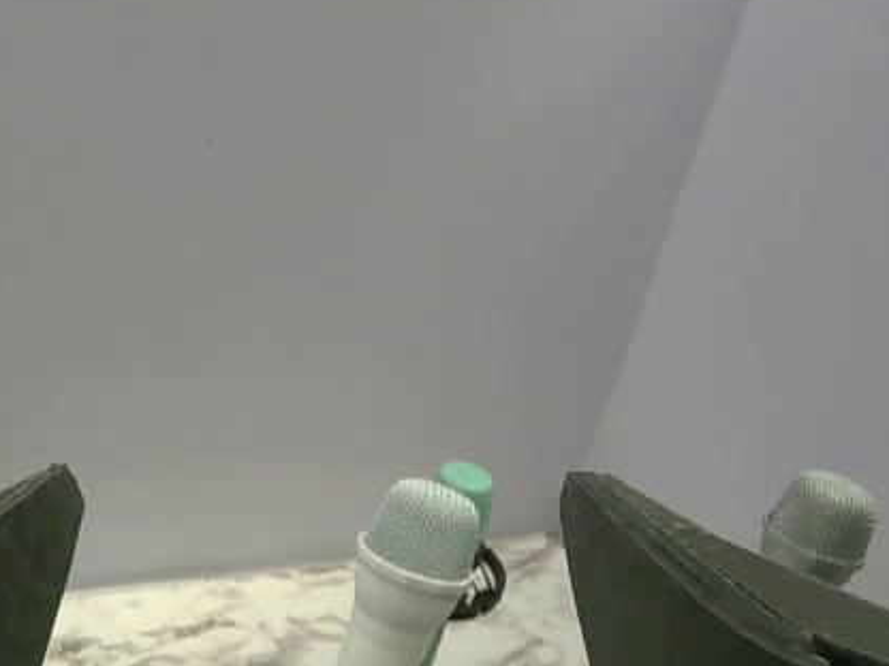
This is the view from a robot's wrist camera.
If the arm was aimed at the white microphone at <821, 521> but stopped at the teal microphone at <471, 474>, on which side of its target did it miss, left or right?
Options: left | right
left
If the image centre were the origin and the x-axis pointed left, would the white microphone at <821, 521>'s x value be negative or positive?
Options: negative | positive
negative
